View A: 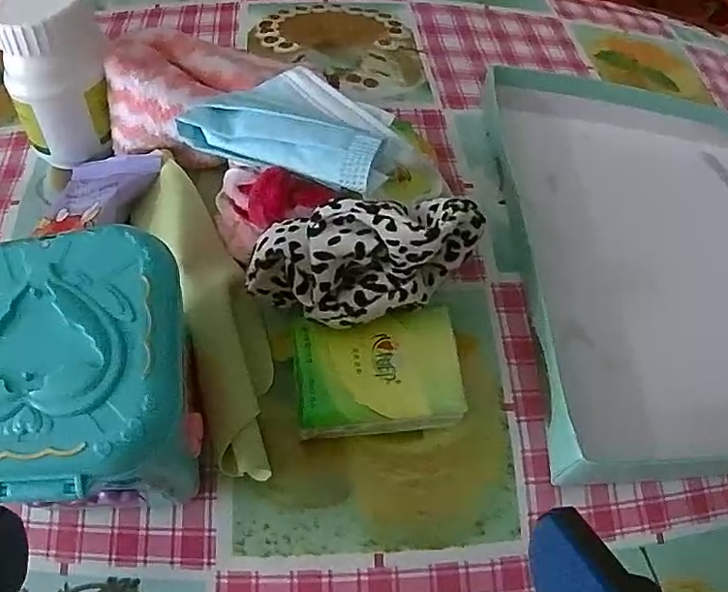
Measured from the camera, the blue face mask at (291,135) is 22 centimeters away.
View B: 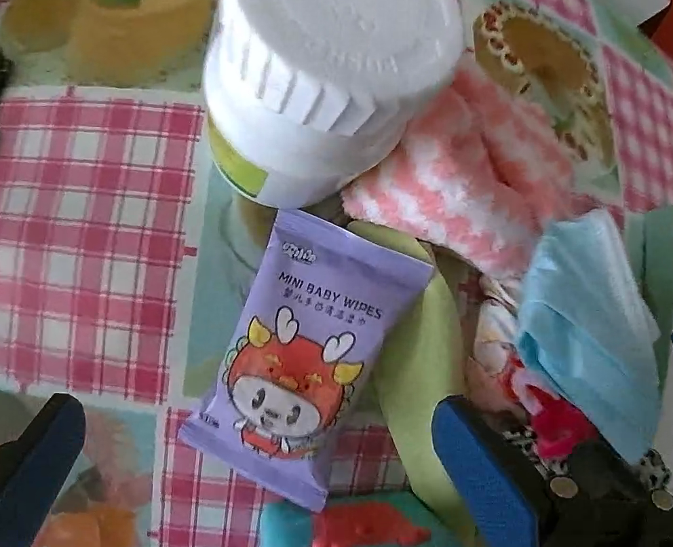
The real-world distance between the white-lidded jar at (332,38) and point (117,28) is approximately 14 centimeters.
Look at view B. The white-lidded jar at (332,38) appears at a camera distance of 7 centimeters.
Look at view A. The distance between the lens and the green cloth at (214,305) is 23 centimeters.
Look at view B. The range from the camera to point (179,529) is 14 centimeters.
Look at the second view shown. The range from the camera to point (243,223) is 16 centimeters.
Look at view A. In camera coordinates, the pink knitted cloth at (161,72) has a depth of 26 centimeters.
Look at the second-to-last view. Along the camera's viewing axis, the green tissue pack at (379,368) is 22 centimeters out.
